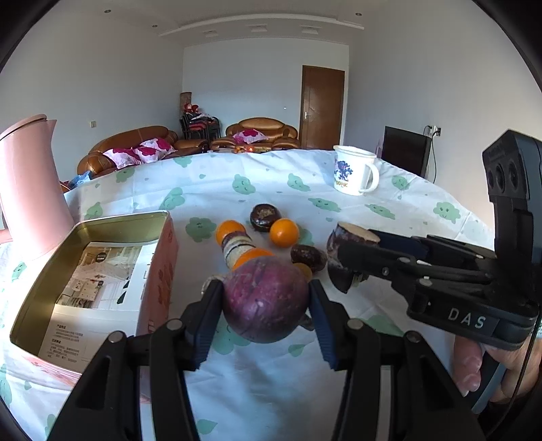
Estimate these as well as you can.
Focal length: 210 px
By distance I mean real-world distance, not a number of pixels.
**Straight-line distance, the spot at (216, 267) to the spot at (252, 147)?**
213.0 cm.

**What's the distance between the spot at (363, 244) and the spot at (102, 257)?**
29.1 cm.

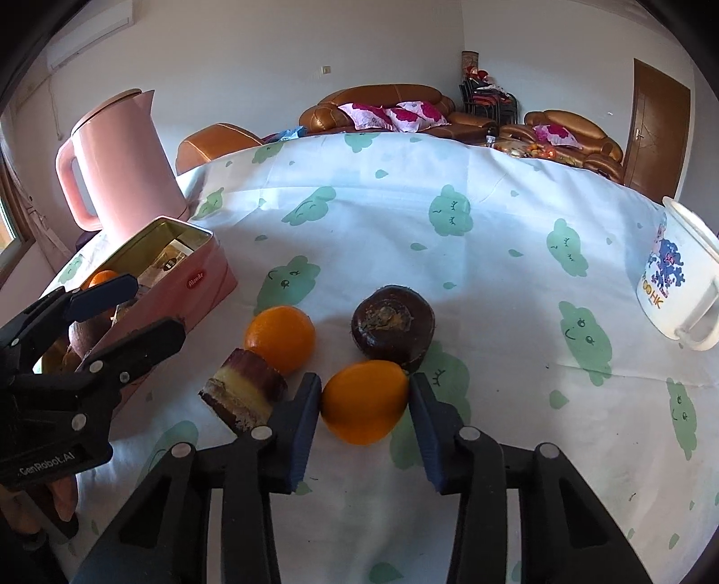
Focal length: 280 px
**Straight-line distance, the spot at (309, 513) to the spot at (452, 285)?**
16.4 cm.

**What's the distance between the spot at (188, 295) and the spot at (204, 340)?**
3.5 cm.

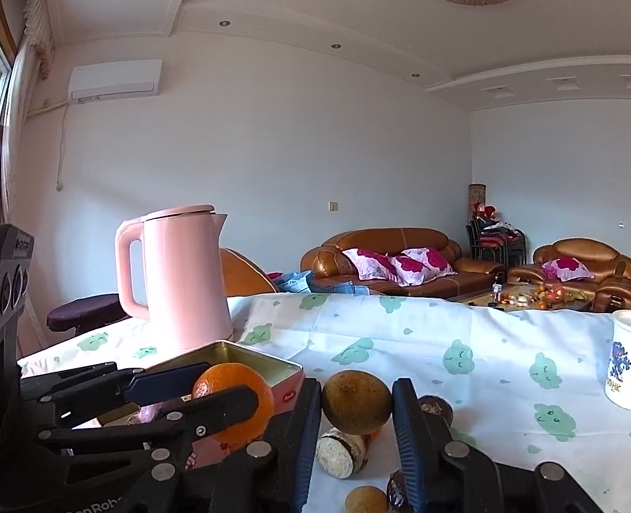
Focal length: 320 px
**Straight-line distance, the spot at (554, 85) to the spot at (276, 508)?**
453.7 cm.

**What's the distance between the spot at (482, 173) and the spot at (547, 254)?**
165.5 cm.

